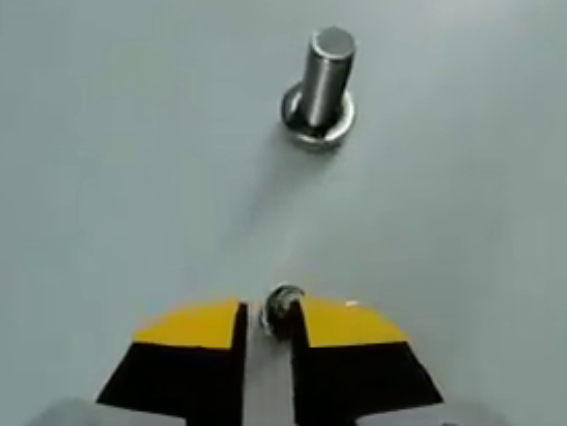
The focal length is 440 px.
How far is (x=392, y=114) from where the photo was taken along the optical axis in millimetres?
232

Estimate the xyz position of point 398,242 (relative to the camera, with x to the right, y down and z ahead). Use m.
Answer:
(0.055, 0.016, 0.208)

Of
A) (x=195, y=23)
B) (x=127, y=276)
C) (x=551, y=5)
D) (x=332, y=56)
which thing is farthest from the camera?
(x=551, y=5)

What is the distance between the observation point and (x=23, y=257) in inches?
7.63

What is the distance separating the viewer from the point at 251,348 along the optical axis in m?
0.19

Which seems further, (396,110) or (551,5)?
(551,5)

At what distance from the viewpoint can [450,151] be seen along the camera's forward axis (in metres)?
0.23

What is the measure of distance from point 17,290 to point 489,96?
283 millimetres

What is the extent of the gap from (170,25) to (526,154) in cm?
22.9

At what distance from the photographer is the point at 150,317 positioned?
0.19 m

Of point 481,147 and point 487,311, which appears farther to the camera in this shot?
point 481,147

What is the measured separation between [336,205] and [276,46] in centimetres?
10.2

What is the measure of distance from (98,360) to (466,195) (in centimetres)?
19.8

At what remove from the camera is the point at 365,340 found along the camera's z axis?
94 millimetres

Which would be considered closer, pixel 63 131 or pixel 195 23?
pixel 63 131

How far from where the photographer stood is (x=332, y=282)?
0.660ft

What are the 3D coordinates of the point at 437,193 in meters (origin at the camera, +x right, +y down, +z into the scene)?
(0.079, -0.008, 0.217)

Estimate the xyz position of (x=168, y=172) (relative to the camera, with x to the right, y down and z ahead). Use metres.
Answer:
(-0.057, -0.019, 0.214)

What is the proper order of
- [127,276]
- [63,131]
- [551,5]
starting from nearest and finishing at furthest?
1. [127,276]
2. [63,131]
3. [551,5]

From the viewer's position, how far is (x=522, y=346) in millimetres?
192

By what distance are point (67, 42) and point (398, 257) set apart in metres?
0.23

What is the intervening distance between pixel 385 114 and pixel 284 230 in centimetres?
8.6

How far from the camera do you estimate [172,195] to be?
0.689 feet
